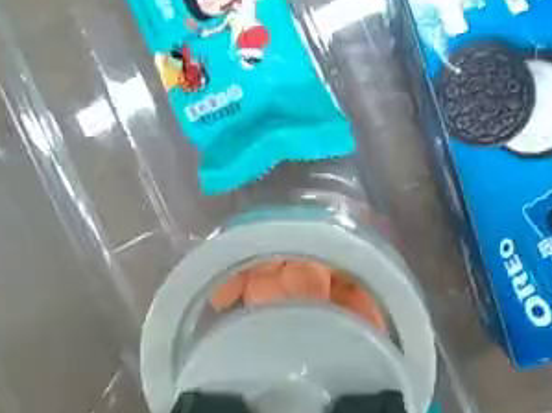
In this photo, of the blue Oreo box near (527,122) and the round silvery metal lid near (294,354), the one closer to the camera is the round silvery metal lid.
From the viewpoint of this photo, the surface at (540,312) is 27.1 centimetres away.
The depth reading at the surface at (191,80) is 23.1 centimetres.
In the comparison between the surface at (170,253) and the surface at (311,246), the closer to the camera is the surface at (311,246).
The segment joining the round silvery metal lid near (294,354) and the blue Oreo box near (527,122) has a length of 15.6 centimetres.
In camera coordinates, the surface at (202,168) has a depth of 24.4 centimetres.
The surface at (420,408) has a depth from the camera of 18.5 centimetres.
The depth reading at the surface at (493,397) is 36.2 centimetres.
